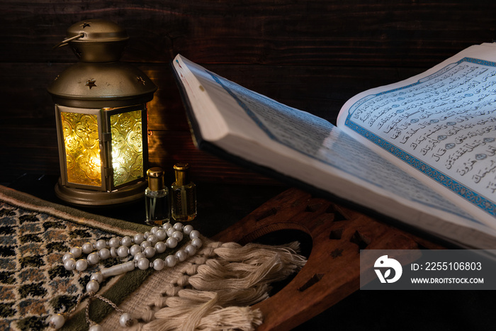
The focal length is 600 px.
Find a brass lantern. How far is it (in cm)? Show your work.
Pixel: (100, 118)
Endpoints: (98, 19), (103, 205)
Apparent size = sqrt((103 - 98)^2 + (205 - 19)^2) = 186 px
Real size: about 20.3 cm
Depth = focal length * real size / apparent size = 600 * 20.3 / 186 = 65.5 cm
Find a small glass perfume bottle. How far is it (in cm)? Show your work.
Pixel: (156, 198)
Endpoints: (154, 168), (159, 225)
Apparent size = sqrt((159 - 154)^2 + (225 - 168)^2) = 57 px
Real size: about 6.2 cm
Depth = focal length * real size / apparent size = 600 * 6.2 / 57 = 65.3 cm
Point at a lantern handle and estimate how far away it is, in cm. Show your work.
Pixel: (68, 40)
Endpoints: (52, 48), (83, 33)
Apparent size = sqrt((83 - 52)^2 + (48 - 33)^2) = 34 px
Real size: about 3.7 cm
Depth = focal length * real size / apparent size = 600 * 3.7 / 34 = 65.3 cm
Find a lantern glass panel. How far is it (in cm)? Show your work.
Pixel: (127, 147)
Endpoints: (125, 183), (127, 112)
Apparent size = sqrt((127 - 125)^2 + (183 - 112)^2) = 71 px
Real size: about 8.0 cm
Depth = focal length * real size / apparent size = 600 * 8.0 / 71 = 67.6 cm
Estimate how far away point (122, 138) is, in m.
0.66
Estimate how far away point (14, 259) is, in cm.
55.4
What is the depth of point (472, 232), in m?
0.40
